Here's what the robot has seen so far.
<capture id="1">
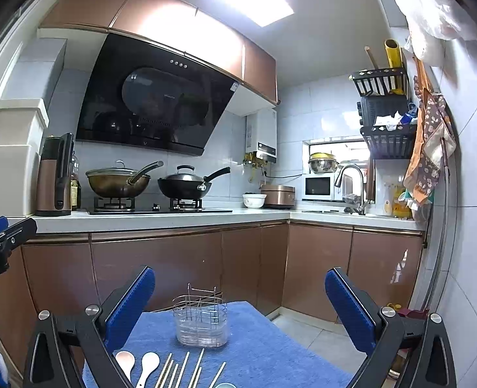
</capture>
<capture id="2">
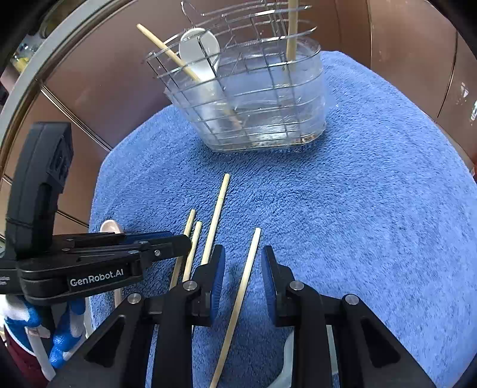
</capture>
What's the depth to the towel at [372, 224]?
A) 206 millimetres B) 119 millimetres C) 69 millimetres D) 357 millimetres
B

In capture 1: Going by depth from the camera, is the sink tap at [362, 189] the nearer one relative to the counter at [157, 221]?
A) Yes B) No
B

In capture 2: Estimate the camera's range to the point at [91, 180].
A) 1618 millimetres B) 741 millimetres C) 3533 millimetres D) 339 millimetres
D

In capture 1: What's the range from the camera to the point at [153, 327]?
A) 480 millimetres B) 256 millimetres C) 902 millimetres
A

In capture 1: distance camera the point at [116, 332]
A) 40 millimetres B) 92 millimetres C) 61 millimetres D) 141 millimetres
C

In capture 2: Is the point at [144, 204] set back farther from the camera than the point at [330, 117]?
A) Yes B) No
A

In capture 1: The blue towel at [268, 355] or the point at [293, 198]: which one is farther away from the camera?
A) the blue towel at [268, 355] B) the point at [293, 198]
B

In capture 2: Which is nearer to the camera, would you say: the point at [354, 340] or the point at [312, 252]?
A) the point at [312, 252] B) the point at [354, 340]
B

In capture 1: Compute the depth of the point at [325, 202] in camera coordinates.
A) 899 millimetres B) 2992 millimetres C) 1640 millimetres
C

